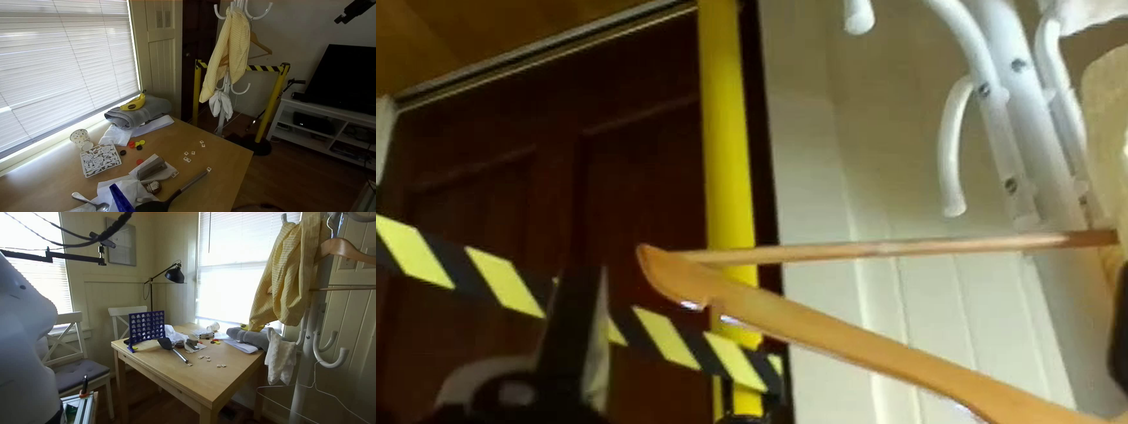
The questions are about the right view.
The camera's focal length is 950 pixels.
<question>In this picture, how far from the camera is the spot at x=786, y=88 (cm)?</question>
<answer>165.4 cm</answer>
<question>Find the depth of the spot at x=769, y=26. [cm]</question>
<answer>175.1 cm</answer>
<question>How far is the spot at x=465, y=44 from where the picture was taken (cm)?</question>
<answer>194.4 cm</answer>
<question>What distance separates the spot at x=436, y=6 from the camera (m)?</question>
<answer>1.847 m</answer>
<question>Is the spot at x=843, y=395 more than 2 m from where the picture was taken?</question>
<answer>no</answer>
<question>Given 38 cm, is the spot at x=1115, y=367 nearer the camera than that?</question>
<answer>yes</answer>
